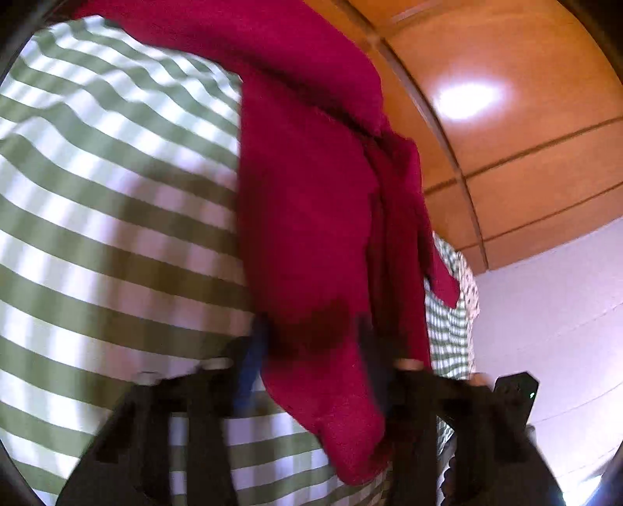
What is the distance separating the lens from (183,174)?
0.097 metres

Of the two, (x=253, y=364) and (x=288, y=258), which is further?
(x=288, y=258)

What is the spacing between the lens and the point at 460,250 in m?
0.753

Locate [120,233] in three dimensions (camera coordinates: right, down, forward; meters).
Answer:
(-0.071, -0.010, 0.069)

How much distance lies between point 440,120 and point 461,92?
0.243 ft

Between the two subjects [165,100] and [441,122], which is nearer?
[165,100]

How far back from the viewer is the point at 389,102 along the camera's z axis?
0.323 m

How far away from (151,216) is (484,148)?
558 mm

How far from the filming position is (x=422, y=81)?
10.74 inches

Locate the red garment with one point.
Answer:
[311, 202]

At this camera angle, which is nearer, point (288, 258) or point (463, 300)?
point (288, 258)

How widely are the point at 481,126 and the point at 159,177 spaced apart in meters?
0.512

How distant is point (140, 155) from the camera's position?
0.080 m

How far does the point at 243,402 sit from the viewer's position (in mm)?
75

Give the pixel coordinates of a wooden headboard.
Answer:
(525, 136)

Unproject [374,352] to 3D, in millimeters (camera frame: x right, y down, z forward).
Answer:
(27, 38, 91)

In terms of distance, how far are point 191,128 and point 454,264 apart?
71.5cm

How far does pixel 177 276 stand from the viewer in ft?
0.280

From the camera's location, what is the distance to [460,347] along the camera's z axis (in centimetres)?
49.5
